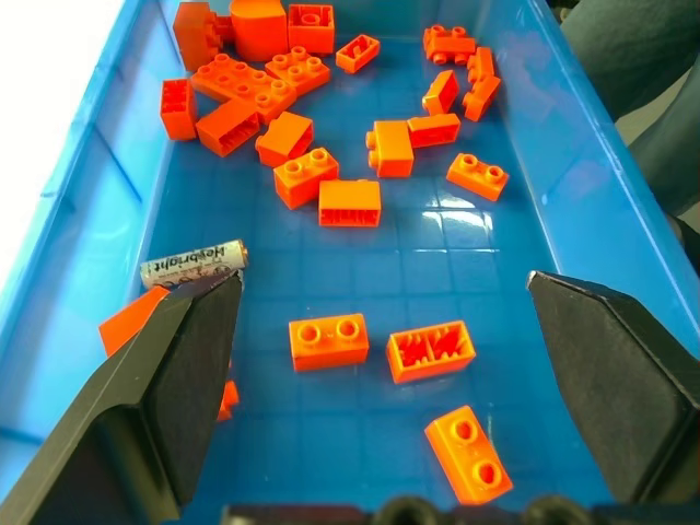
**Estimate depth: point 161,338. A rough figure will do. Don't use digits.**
Three inches

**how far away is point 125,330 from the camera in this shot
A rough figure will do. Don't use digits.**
Seven inches

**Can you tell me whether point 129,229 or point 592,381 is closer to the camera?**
Point 592,381

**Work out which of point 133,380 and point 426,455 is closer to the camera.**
Point 133,380

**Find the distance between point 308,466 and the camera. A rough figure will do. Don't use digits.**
Six inches

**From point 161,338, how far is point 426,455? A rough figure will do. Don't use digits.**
Five inches

